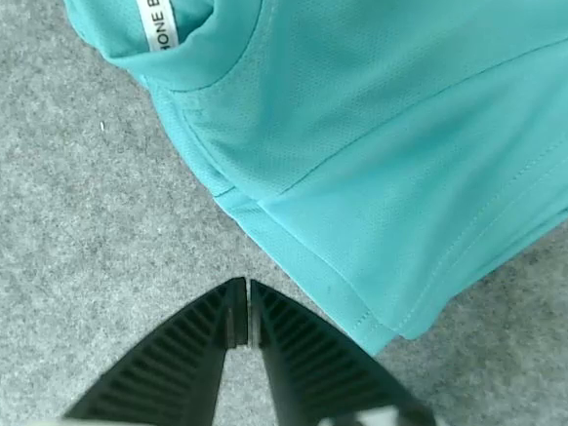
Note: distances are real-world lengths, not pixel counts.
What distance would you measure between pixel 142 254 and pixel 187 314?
88mm

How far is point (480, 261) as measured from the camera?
176 mm

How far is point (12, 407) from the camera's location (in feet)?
0.704

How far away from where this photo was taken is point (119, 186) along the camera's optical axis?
7.18 inches

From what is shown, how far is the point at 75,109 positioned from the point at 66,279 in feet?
0.246

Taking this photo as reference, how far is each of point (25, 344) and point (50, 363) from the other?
0.014 meters

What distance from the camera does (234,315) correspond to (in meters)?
0.119

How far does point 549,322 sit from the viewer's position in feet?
0.651

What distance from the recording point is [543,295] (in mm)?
196

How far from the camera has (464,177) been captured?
6.64 inches

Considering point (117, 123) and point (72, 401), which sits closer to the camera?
point (117, 123)

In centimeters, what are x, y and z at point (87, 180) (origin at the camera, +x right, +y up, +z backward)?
(-8.1, 1.3, -18.1)

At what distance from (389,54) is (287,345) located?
0.106 meters

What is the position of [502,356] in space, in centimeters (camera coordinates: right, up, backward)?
(9.8, -6.5, -20.2)

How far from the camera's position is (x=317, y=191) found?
169 mm

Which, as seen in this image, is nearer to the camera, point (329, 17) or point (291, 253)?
point (329, 17)

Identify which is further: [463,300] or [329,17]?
[463,300]

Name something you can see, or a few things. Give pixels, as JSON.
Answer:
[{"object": "collar label", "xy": [150, 14]}]
